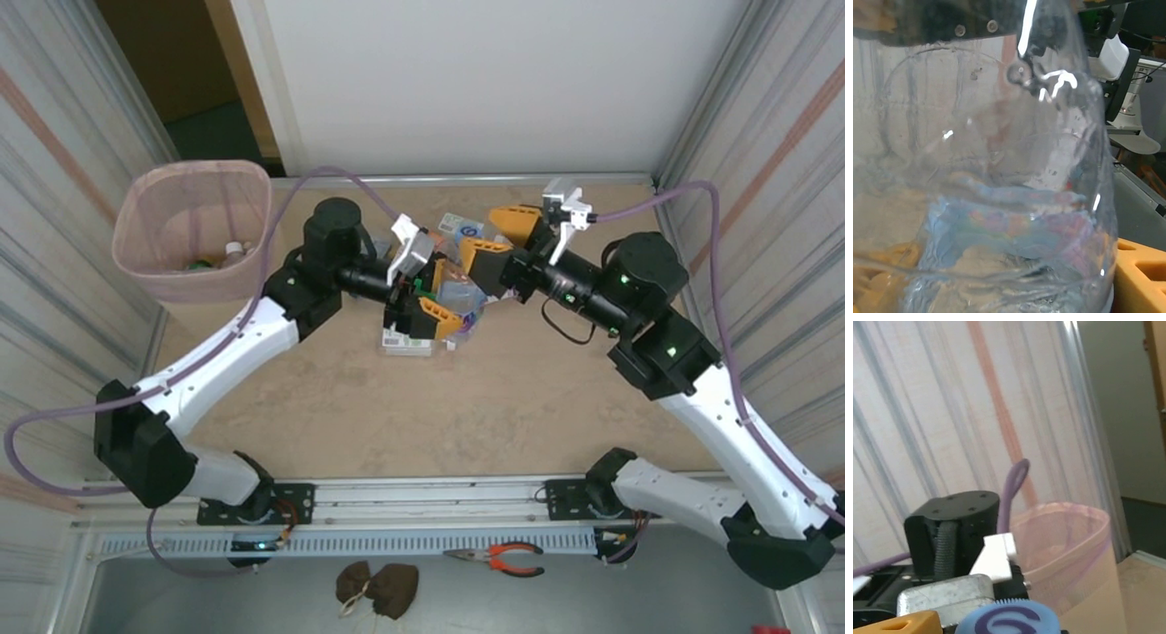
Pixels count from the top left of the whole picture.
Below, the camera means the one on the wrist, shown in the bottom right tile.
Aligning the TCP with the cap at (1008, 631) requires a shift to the left.
